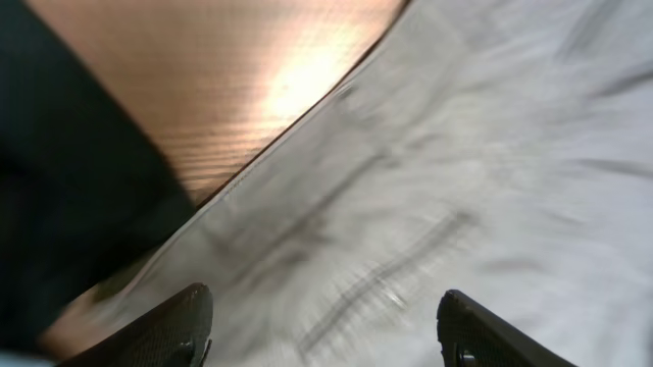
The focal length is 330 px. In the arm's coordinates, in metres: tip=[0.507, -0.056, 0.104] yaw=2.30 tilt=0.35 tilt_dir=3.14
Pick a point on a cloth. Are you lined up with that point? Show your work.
Cloth: pixel (96, 204)
Going straight down, the gripper lands at: (283, 207)
Error right in the picture: about -0.095 m
Error up in the picture: about 0.009 m
Picture right, in the arm's axes = (cos(yaw), sin(yaw)) = (cos(2.30), sin(2.30)) = (-0.666, 0.746)
Picture up, in the arm's axes = (-sin(yaw), cos(yaw)) = (-0.746, -0.666)
Move = error right * picture right + error up * picture up = -0.095 * (-0.666, 0.746) + 0.009 * (-0.746, -0.666) = (0.057, -0.077) m
Target = tip + move = (0.507, -0.056) + (0.057, -0.077) = (0.564, -0.133) m
Length of the move = sqrt(0.057^2 + (-0.077)^2) = 0.096 m
Lined up (within 0.02 m)? 0.096 >= 0.02, so no
